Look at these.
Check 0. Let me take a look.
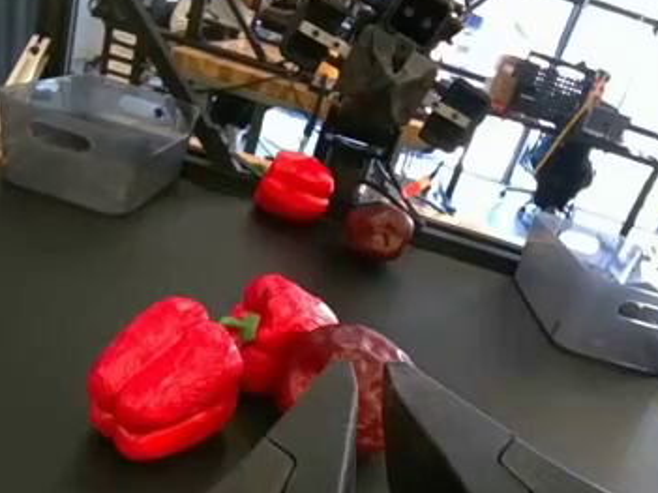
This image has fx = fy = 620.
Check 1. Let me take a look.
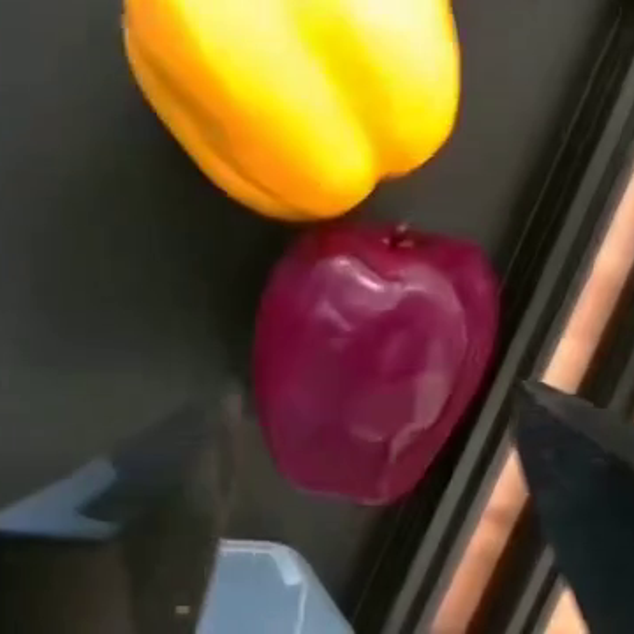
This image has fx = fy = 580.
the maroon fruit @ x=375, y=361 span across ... 64 millimeters
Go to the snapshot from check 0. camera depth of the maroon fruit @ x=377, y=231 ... 634 millimeters
